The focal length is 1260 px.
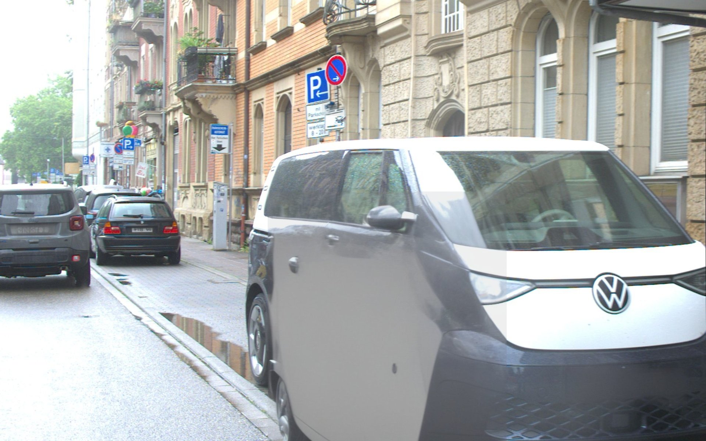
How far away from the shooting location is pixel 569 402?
20.8 ft

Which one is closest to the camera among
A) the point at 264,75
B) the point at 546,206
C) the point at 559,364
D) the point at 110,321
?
the point at 559,364

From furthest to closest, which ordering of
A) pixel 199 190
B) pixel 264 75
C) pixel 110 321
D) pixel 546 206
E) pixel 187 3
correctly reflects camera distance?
1. pixel 187 3
2. pixel 199 190
3. pixel 264 75
4. pixel 110 321
5. pixel 546 206

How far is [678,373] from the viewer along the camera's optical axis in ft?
21.0

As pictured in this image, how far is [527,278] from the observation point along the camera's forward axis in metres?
6.50

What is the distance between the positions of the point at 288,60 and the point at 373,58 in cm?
728

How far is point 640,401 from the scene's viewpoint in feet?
21.1

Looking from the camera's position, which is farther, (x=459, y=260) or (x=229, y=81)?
(x=229, y=81)

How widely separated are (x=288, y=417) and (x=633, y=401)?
3.04m

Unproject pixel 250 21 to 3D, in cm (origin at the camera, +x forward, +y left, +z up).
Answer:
(3225, 257, 495)

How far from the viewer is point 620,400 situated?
6.33 m

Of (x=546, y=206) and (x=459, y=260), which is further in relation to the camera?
(x=546, y=206)

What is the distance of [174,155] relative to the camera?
4952cm

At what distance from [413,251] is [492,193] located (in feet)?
6.40

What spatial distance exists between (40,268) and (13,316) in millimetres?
3639

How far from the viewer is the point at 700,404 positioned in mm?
6547

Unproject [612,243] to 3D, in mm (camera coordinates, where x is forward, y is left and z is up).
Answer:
(6544, -1358, -139)

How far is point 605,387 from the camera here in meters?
6.34

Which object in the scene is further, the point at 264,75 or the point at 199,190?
the point at 199,190

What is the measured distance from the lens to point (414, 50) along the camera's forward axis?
1915 cm

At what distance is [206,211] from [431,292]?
106ft

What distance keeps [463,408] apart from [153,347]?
264 inches

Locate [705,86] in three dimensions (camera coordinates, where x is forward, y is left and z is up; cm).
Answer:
(1112, -313, 113)
